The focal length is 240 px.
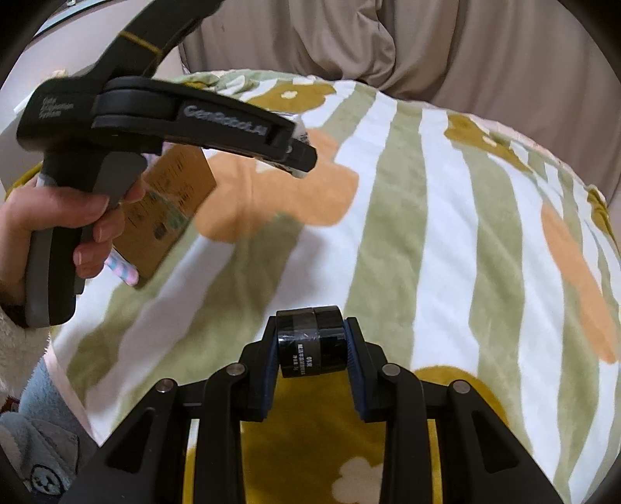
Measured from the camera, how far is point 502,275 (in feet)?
0.660

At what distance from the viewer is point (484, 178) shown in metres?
0.252

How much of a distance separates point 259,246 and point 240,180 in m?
0.117

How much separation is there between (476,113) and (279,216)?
880 millimetres

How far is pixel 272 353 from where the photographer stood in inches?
3.59

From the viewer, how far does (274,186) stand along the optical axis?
0.294 m

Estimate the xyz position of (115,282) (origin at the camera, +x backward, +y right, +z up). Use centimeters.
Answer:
(-23.3, -25.4, -2.5)

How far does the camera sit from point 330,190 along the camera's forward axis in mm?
285

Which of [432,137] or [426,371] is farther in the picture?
[432,137]

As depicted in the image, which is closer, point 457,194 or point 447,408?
point 447,408

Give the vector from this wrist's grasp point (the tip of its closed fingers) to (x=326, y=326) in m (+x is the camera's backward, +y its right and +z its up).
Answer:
(0.024, 0.006, 0.008)

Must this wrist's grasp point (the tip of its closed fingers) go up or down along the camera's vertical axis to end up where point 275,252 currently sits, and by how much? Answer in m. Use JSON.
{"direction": "up", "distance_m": 0.048}

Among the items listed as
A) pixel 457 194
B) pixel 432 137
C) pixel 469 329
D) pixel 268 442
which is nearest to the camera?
pixel 268 442

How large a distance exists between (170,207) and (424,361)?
309mm

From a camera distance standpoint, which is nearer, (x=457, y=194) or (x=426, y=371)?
(x=426, y=371)

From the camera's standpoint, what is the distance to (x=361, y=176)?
0.960ft

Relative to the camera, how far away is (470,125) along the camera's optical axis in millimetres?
443

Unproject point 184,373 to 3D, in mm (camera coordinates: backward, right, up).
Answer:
(-168, -108, -94)

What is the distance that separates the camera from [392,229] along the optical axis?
252mm

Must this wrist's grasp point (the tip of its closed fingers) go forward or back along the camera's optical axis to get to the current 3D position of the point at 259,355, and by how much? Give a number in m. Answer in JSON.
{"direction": "back", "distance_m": 0.042}

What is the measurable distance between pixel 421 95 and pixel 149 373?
1.015 metres

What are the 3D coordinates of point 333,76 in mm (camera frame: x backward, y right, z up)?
(-654, 85, 675)

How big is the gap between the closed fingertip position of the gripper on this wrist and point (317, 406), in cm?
7.3

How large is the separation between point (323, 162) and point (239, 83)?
0.617 metres

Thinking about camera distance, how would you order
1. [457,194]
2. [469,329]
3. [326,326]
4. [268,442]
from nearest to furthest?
[326,326]
[268,442]
[469,329]
[457,194]

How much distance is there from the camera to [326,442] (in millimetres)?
129

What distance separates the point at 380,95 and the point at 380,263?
1.974ft
